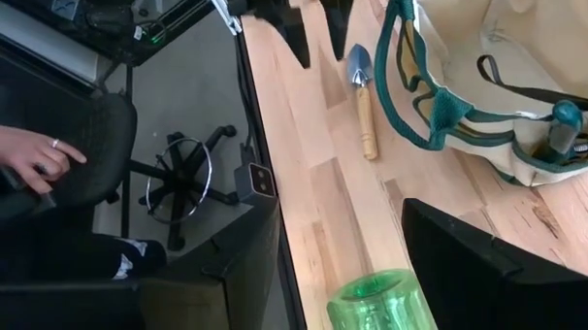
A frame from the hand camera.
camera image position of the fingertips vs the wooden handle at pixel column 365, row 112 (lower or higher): Lower.
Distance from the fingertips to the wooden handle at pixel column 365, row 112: 30.2 cm.
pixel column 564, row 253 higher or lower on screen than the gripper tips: Lower.
